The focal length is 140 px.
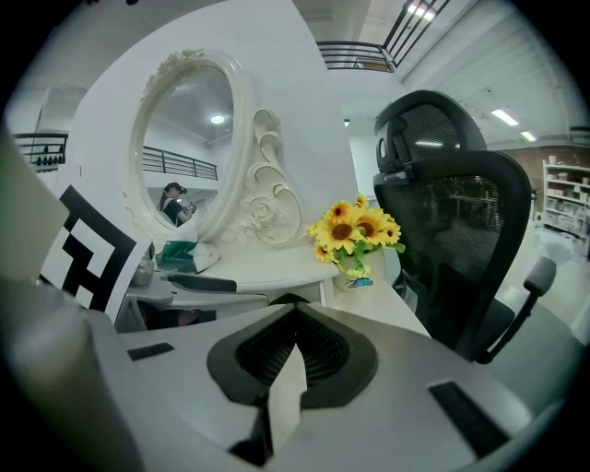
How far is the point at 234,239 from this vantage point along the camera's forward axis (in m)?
0.334

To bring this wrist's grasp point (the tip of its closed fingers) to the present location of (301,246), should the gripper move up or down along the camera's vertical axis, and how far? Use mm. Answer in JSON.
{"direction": "up", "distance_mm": 28}

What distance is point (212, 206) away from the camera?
305 mm

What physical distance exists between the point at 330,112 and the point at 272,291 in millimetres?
432

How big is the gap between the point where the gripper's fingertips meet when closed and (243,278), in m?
0.149

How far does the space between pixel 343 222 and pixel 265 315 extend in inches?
7.48

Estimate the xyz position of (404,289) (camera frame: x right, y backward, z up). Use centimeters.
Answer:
(40.3, -42.4, -19.8)

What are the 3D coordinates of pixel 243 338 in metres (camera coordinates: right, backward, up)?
(-0.026, -0.057, -0.050)

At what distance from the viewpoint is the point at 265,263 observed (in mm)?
275

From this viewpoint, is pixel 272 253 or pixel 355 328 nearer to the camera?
pixel 355 328

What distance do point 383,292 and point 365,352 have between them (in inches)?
9.94

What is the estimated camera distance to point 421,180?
0.734ft

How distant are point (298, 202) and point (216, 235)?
223mm

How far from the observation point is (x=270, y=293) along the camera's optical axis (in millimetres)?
235

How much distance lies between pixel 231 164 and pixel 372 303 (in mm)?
405

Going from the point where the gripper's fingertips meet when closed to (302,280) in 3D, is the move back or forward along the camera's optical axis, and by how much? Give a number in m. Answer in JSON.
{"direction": "forward", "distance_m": 0.093}

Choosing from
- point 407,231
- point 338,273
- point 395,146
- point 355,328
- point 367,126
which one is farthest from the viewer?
point 367,126

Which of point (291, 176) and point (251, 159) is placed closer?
point (251, 159)

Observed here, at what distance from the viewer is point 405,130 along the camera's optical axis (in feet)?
0.748

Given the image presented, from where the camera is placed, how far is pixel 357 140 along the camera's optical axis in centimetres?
250.0

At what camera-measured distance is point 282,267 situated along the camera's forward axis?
0.244 m

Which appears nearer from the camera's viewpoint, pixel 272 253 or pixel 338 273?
pixel 338 273

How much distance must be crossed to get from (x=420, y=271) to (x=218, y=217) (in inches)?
26.59

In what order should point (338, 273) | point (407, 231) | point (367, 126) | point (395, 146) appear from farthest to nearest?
point (367, 126) → point (407, 231) → point (395, 146) → point (338, 273)

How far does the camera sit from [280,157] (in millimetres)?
308

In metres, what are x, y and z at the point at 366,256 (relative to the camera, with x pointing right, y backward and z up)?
(0.135, -0.249, -0.040)

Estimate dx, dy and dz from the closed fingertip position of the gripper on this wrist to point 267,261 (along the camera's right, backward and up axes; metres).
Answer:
(-0.052, -0.178, 0.000)
